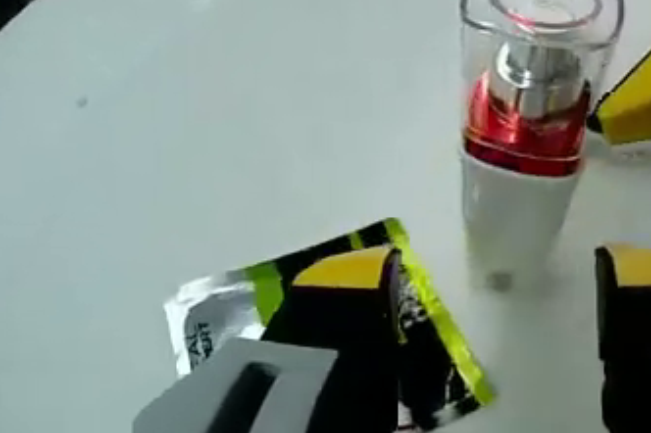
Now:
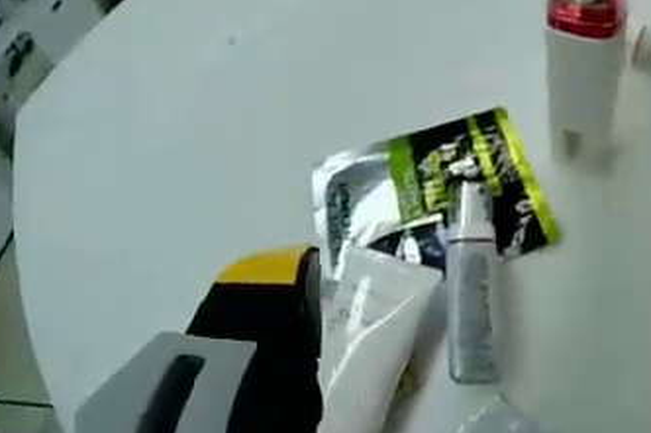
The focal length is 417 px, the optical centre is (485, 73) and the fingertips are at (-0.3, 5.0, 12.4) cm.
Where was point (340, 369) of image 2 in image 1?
out of view
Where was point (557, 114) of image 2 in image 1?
[479, 243]
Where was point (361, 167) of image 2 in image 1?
[222, 301]
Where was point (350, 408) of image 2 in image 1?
out of view
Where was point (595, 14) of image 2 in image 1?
[546, 136]
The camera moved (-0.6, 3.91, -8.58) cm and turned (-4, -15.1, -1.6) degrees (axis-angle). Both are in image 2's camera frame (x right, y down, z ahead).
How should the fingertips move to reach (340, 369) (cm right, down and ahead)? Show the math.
In image 1: out of view, so can't triangulate
Depth by eye ≈ 17.1 cm
Right of the camera ≈ -7.7 cm
Down from the camera ≈ 15.8 cm
From the fingertips = (right, down, depth) - fingertips = (-7.7, 15.8, 17.1) - (-0.3, 5.0, 12.4) = (-7.4, 10.8, 4.7) cm
Between the fingers? no
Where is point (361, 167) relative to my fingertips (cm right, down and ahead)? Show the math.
In image 1: (222, 301)
Lens distortion: too large to triangulate
Depth by eye ≈ 30.0 cm
Right of the camera ≈ -9.3 cm
Down from the camera ≈ 7.1 cm
From the fingertips = (right, down, depth) - fingertips = (-9.3, 7.1, 30.0) - (-0.3, 5.0, 12.4) = (-9.0, 2.1, 17.6) cm
Between the fingers? no
